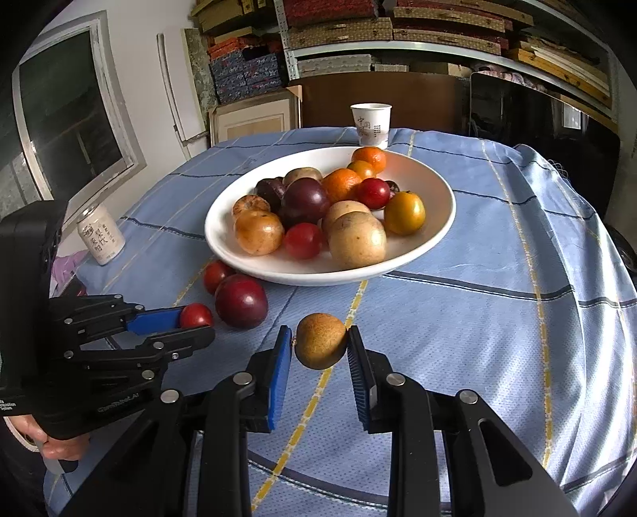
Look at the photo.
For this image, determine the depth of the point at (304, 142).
0.482m
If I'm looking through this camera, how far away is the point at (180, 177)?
0.457m
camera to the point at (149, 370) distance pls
0.102m
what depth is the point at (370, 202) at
0.208m
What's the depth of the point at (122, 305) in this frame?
0.144m
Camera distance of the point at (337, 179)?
0.221m
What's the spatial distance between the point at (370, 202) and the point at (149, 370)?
0.209m
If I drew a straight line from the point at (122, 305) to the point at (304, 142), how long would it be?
0.472m
